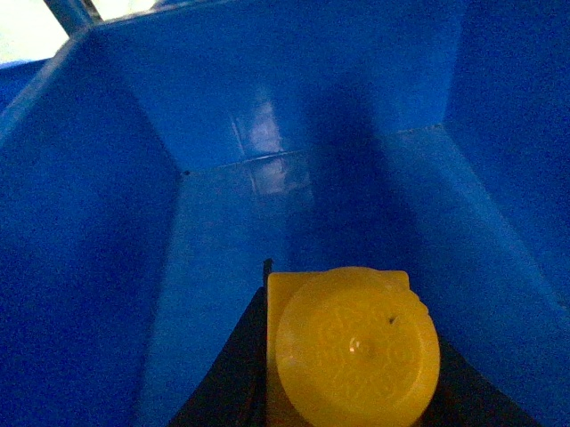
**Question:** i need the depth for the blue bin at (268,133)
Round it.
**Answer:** 16 inches

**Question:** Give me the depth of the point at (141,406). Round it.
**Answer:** 10 inches

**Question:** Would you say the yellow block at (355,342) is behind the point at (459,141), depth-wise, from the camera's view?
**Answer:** no

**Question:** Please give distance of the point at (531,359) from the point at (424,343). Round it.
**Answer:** 9 inches

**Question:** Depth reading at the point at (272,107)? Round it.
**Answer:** 15 inches

